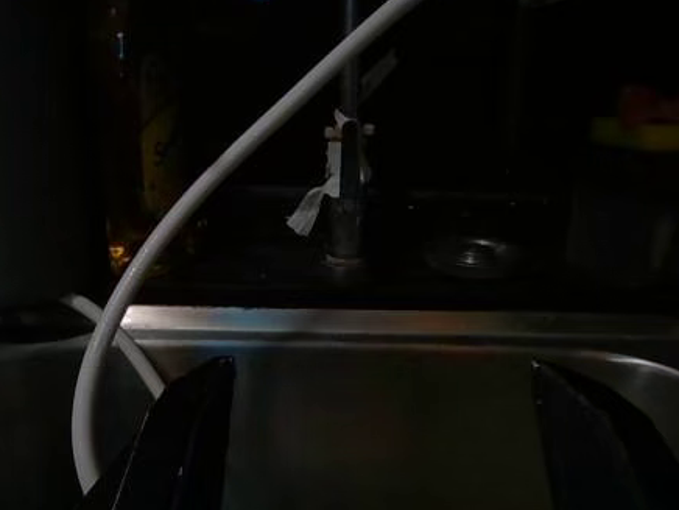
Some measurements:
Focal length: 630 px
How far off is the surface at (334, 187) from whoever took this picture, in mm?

Looks like 445 millimetres.

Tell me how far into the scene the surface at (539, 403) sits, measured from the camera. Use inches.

The depth is 4.2 inches.

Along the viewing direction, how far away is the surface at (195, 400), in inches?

Depth: 3.5 inches.

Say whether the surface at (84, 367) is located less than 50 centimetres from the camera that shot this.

yes

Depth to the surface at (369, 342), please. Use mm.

Roughly 439 millimetres from the viewpoint.

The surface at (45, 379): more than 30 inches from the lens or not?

no

